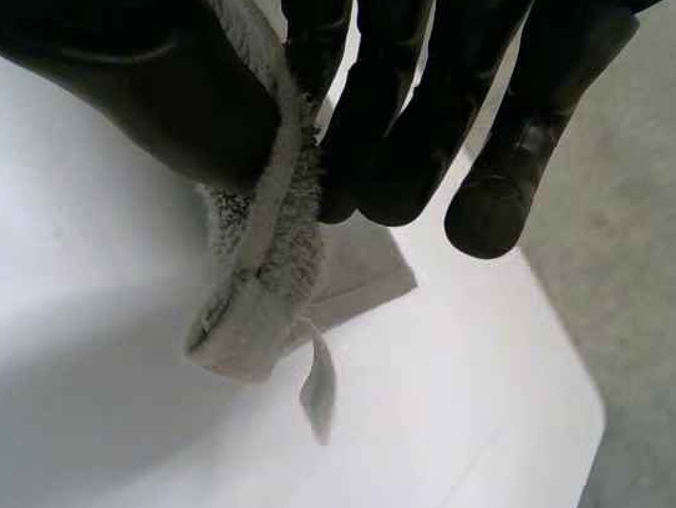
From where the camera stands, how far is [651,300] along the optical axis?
606 millimetres

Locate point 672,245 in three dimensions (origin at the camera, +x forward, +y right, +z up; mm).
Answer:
(580, 393, 9)

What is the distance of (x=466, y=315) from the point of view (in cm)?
50.7

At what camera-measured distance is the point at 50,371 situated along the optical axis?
0.718 feet

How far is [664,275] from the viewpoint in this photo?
0.592 metres

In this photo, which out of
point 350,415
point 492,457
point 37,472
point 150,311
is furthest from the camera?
point 492,457

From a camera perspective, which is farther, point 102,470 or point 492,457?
point 492,457

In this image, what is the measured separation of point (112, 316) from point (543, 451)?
44.9cm

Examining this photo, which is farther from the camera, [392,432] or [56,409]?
[392,432]

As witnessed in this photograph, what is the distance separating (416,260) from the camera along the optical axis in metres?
0.482

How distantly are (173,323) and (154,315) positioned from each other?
1.1 centimetres

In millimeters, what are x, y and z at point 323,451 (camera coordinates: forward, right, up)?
(307, -10, -125)

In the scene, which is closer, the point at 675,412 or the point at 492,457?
the point at 492,457

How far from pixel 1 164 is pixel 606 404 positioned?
28.69 inches

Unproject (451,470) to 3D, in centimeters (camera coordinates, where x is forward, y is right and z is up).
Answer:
(38.8, 9.0, -17.2)

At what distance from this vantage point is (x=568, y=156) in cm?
62.7

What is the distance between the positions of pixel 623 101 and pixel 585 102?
4.0 centimetres

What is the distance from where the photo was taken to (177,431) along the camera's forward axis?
24.7 centimetres

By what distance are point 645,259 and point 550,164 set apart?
6.38 inches

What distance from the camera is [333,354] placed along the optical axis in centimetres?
34.8

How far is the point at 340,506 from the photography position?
30.0cm

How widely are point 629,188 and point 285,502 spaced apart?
0.542m

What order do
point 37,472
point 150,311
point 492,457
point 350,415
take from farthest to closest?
point 492,457
point 350,415
point 150,311
point 37,472
